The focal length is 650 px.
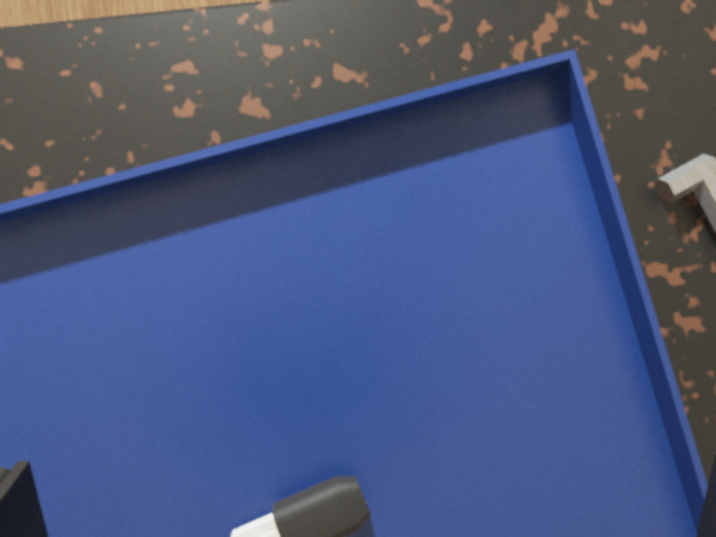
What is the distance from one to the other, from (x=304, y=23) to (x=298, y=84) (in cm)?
2.2

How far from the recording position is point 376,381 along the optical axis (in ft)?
0.723

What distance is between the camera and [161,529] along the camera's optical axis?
212mm

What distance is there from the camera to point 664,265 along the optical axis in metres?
0.235

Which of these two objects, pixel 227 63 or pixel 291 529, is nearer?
pixel 291 529

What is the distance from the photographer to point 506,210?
0.227 metres

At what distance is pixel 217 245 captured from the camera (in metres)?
0.217

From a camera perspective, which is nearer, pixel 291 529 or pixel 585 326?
pixel 291 529

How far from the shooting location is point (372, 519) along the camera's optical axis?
0.218 m

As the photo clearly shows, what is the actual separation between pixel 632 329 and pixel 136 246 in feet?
0.568

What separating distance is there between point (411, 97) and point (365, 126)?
0.77 inches

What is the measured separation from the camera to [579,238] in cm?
22.9

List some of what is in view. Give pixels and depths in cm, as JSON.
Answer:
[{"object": "hex key", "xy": [692, 181], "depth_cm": 22.8}, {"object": "plug", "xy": [313, 512], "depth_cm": 20.3}]

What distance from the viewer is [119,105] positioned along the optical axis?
0.219 m

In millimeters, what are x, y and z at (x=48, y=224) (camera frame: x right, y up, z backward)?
(-101, 14, -213)

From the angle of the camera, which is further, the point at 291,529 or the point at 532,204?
the point at 532,204

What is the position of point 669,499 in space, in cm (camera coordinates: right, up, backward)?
(10.9, -8.1, -22.8)

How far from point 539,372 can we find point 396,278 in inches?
2.34
